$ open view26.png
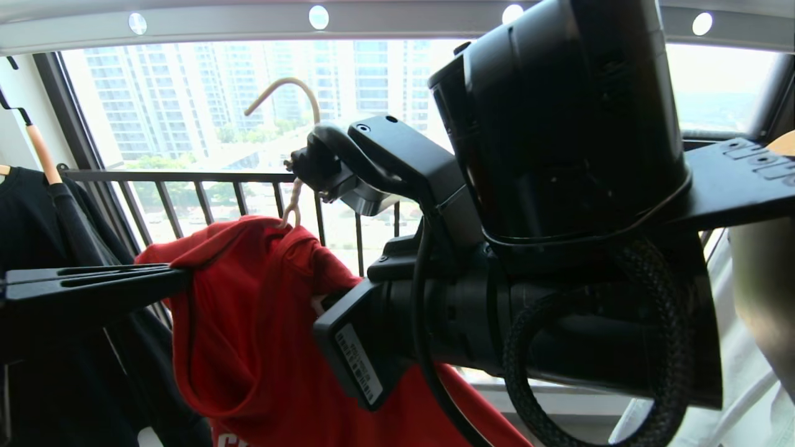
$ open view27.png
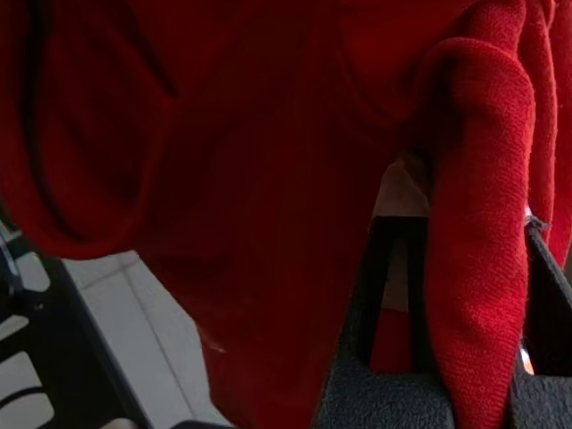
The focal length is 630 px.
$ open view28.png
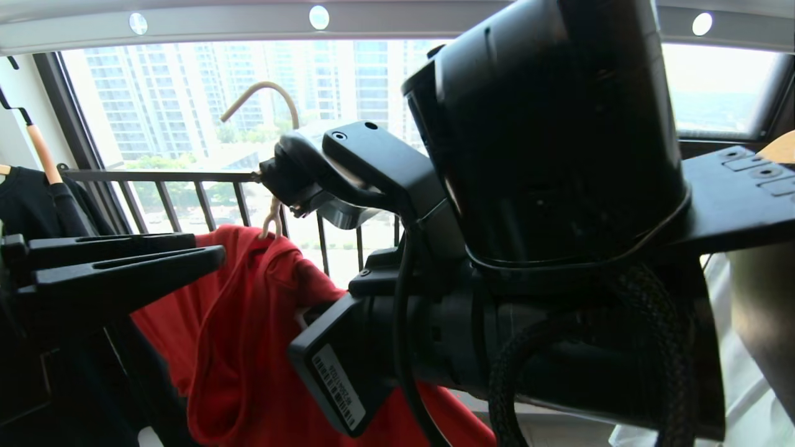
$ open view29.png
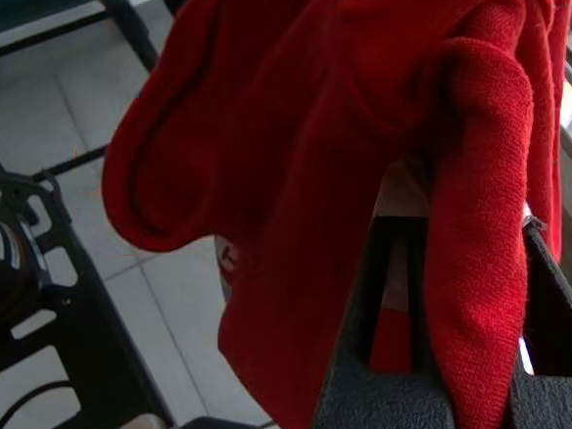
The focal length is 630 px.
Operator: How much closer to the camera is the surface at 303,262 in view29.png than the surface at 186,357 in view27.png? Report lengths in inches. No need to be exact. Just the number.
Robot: 46
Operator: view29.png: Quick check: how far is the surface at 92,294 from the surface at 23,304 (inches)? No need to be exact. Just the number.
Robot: 2
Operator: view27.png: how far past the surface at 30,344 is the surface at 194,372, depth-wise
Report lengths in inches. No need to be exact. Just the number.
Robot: 31
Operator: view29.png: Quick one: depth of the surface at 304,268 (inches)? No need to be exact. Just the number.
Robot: 6
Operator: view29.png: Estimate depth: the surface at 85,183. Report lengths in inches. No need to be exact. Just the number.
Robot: 61
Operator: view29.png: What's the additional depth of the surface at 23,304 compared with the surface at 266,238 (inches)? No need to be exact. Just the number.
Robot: 13
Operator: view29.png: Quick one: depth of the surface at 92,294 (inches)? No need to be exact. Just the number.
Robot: 20
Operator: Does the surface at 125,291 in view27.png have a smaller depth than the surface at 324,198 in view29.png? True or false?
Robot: false
